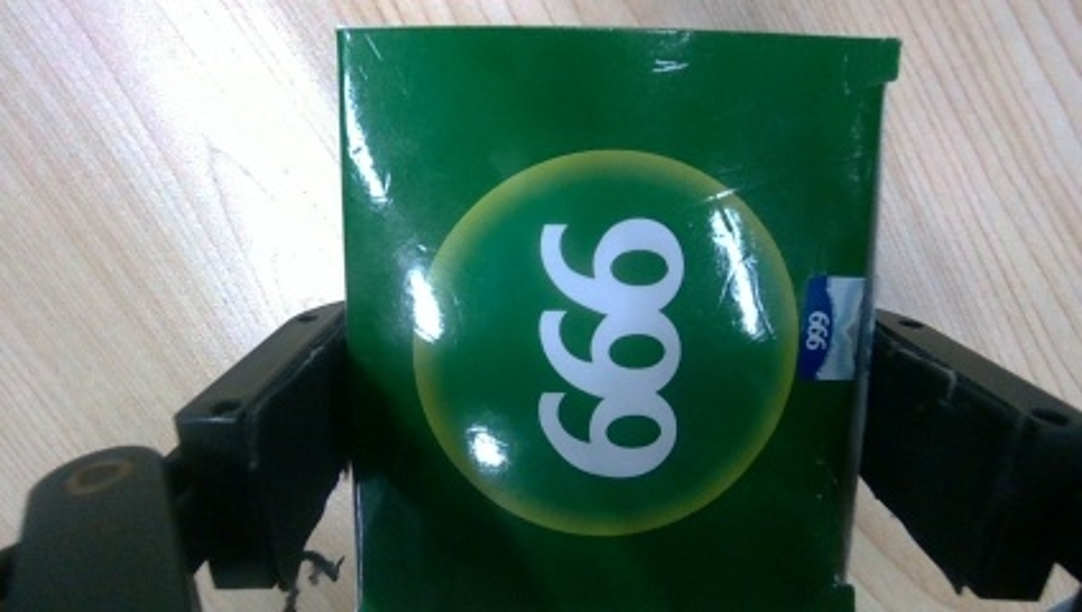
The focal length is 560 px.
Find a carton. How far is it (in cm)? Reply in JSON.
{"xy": [613, 320], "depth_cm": 7.7}
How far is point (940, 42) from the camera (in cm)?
14.6
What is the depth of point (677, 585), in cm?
8.2
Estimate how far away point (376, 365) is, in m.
0.080
